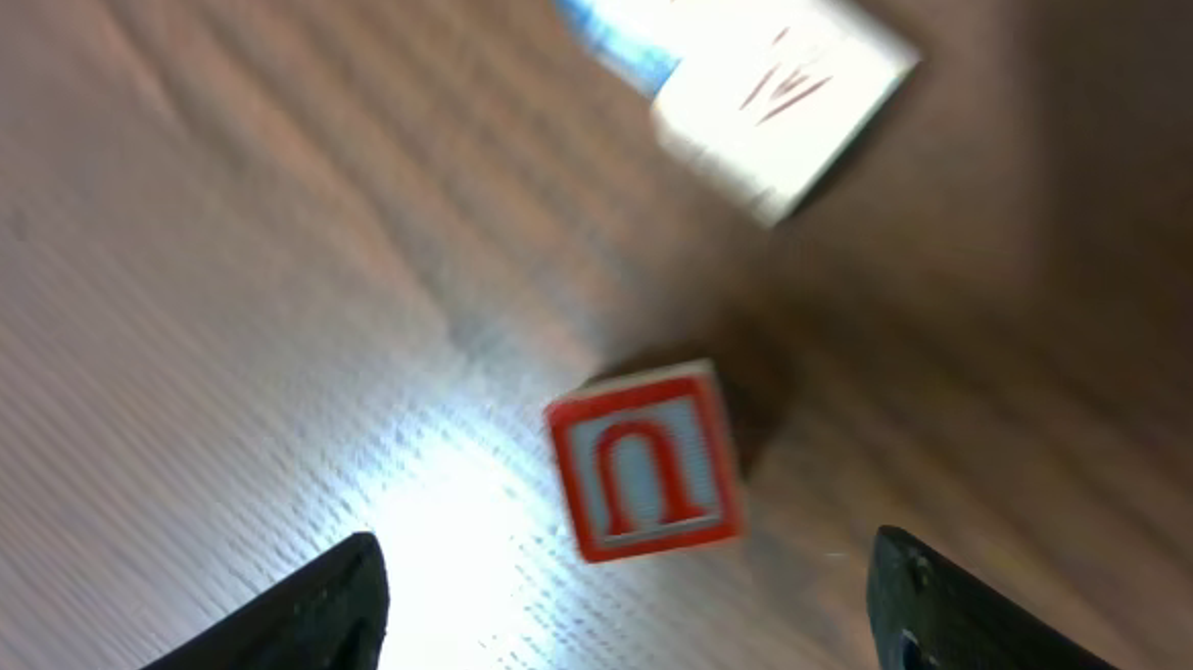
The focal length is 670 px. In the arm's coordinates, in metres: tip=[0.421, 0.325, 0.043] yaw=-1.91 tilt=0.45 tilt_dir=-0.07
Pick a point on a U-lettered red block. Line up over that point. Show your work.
U-lettered red block: at (642, 427)
Where the gripper would land: (629, 545)
Gap right in the image: about 0.002 m
Gap up in the image: about 0.021 m
Image right, in the arm's axes = (cos(yaw), sin(yaw)) = (cos(-1.91), sin(-1.91)) = (-0.333, -0.943)
Image up, in the arm's axes = (-sin(yaw), cos(yaw)) = (0.943, -0.333)
Move = gap right * image right + gap up * image up = 0.002 * (-0.333, -0.943) + 0.021 * (0.943, -0.333) = (0.019, -0.009) m
New position = tip + move = (0.421, 0.325) + (0.019, -0.009) = (0.440, 0.316) m
Distance to move = sqrt(0.019^2 + (-0.009)^2) = 0.021 m
Lined up before the move (within 0.02 m)? 0.021 >= 0.02, so no
